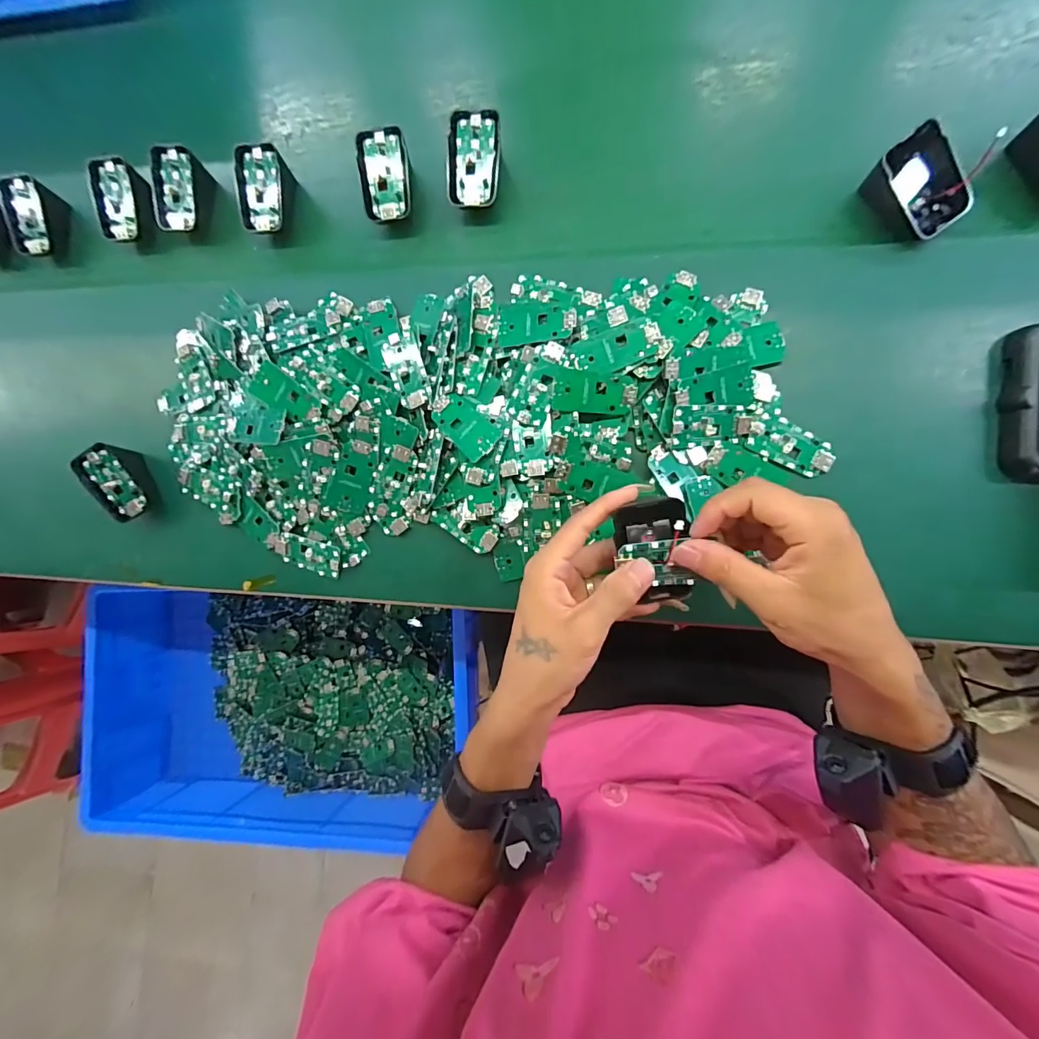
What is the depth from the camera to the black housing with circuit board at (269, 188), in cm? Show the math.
Opposite edges: (262, 143), (272, 235)
Physical span across the line of sight ≈ 8.6 cm
Span in pixels = sqrt((272 - 262)^2 + (235 - 143)^2) = 93 px
Focal length ≈ 460 px
Distance from the camera = focal length * physical span / span in pixels = 460 * 8.6 / 93 = 42.5 cm
